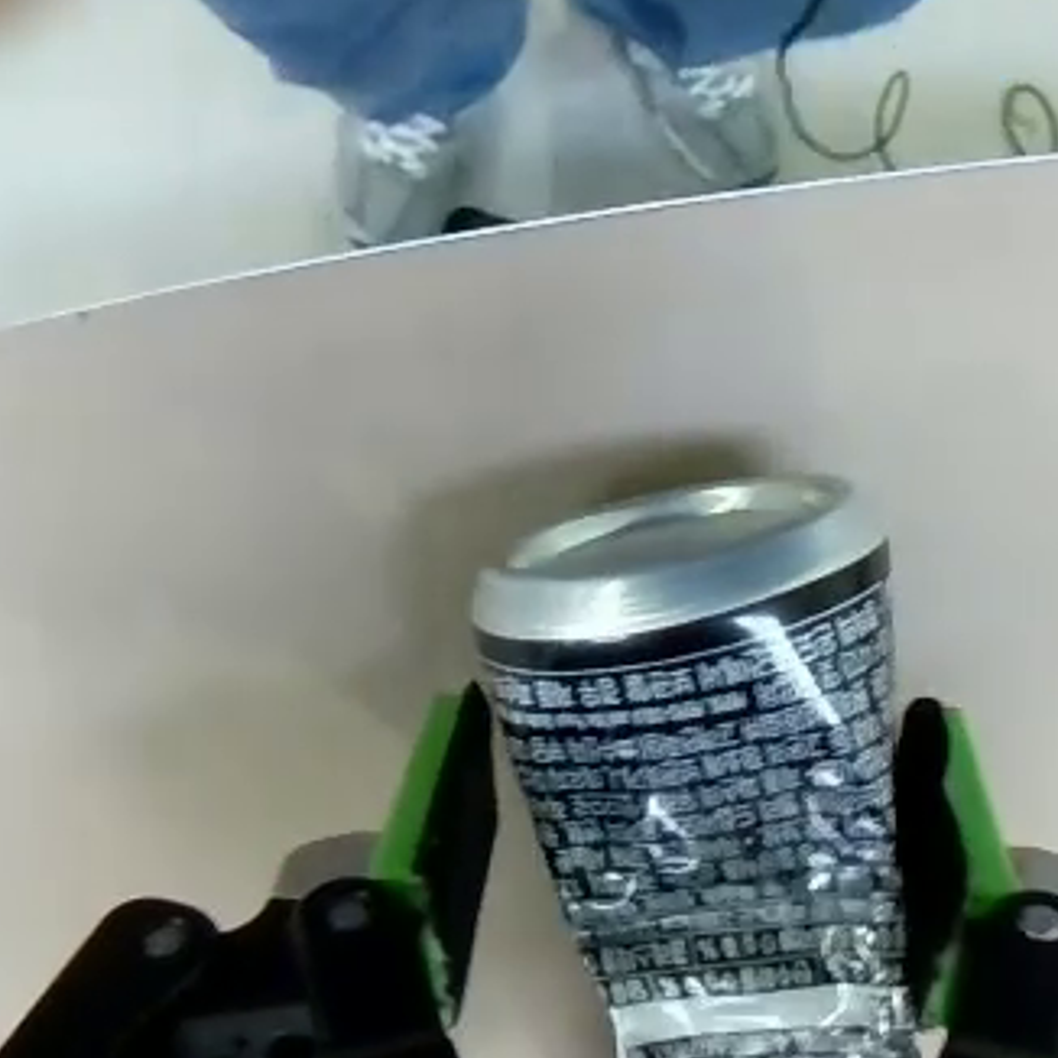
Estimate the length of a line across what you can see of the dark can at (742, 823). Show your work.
Actual span ≈ 4.0 cm
Opposite edges: (536, 835), (889, 815)
Span in pixels = sqrt((889 - 536)^2 + (835 - 815)^2) = 354 px
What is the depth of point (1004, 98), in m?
1.058
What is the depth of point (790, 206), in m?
0.162
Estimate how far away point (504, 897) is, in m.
0.169
